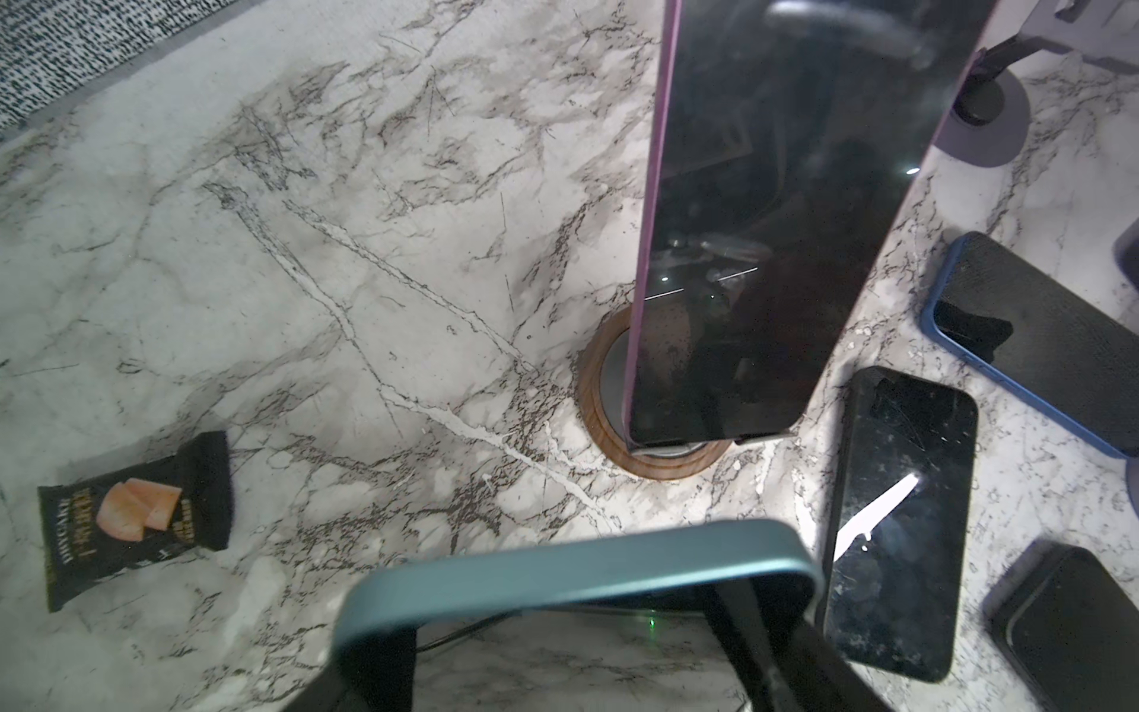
Next: the phone located at (903,478) or the black snack packet, which is closer to the camera? the black snack packet
